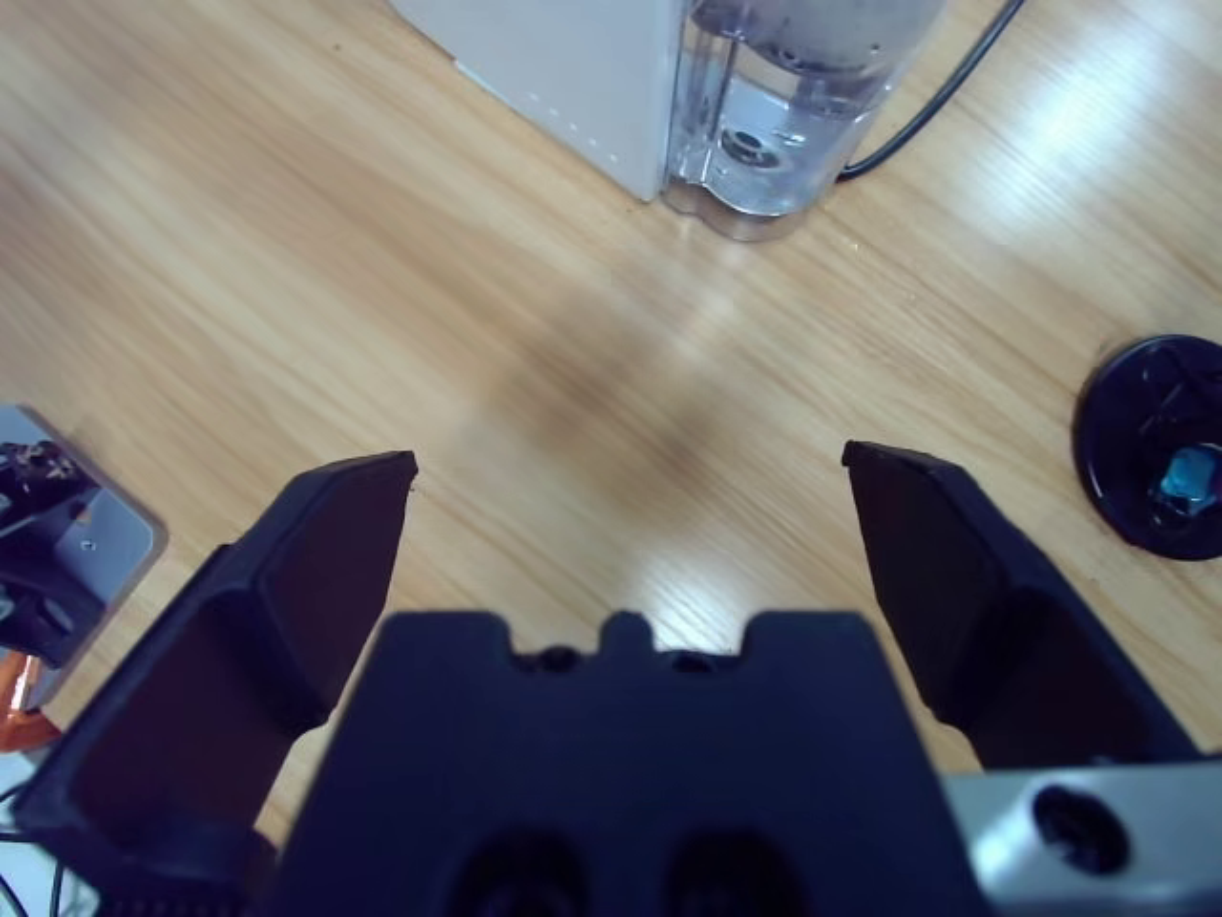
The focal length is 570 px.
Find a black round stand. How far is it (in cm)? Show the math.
Pixel: (1150, 446)
Edges: (1146, 339), (1146, 551)
Span in the image = 551 - 339 = 212 px
Actual span ≈ 10.3 cm
Distance = focal length × actual span / span in the image = 570 × 10.3 / 212 = 27.7 cm
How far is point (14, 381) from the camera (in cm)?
27.6
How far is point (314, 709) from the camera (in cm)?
8.6
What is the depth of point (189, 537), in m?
0.271
